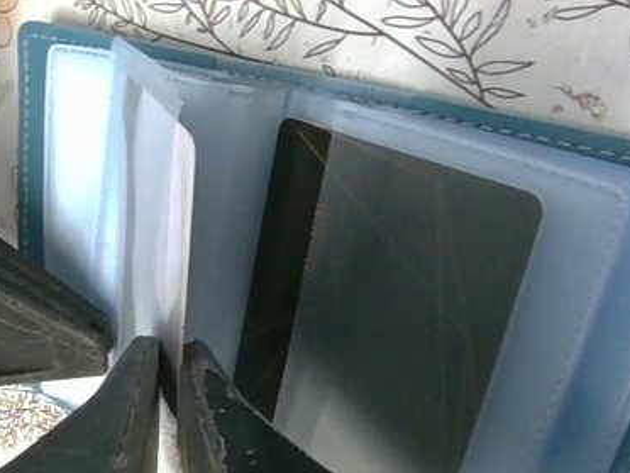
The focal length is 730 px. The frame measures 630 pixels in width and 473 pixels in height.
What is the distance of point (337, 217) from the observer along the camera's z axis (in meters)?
0.133

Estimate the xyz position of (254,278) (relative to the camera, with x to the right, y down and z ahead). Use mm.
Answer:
(-12, 9, 148)

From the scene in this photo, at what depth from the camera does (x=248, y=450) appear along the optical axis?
8.7 cm

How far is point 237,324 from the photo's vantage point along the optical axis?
150 mm

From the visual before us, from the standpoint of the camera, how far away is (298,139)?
13.7cm

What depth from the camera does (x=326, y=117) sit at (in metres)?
0.134

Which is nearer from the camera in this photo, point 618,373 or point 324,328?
point 618,373

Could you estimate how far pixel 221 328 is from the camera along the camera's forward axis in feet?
0.486

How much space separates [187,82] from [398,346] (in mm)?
61

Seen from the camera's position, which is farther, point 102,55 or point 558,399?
point 102,55

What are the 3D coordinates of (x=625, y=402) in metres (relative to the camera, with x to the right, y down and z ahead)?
(0.043, 0.023, 0.111)

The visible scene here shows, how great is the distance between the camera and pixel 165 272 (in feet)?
0.440

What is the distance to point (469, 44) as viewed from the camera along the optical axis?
0.428 feet

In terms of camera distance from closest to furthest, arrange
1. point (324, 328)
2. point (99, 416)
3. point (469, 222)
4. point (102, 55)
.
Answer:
point (99, 416), point (469, 222), point (324, 328), point (102, 55)

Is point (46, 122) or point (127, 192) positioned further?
point (46, 122)

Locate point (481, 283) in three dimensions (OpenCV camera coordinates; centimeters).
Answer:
(2.5, 0.7, 11.8)

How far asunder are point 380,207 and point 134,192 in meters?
0.052

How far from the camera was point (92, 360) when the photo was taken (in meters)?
0.169

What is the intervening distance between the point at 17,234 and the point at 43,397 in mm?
52

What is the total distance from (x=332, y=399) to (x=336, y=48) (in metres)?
0.066

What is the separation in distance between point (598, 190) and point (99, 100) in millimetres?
104

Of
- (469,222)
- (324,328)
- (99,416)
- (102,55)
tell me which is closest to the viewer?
(99,416)

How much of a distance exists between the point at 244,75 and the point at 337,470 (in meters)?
0.081
